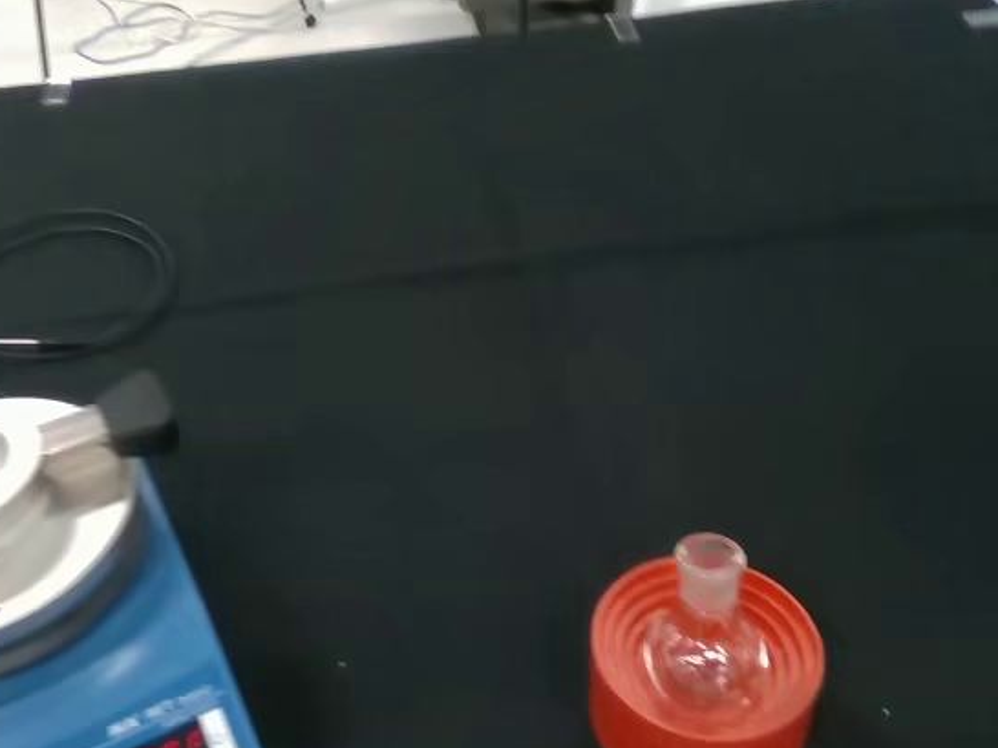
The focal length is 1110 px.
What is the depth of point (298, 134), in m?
0.895
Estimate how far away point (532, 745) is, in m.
0.497
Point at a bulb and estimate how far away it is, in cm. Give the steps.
Pixel: (708, 659)
Opposite edges: (662, 611), (764, 645)
Size in the image = sqrt((764 - 662)^2 + (645 - 611)^2) = 108 px
Real size: about 4.3 cm
Depth = focal length * real size / size in the image = 1110 * 4.3 / 108 = 44.2 cm
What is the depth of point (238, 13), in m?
2.808
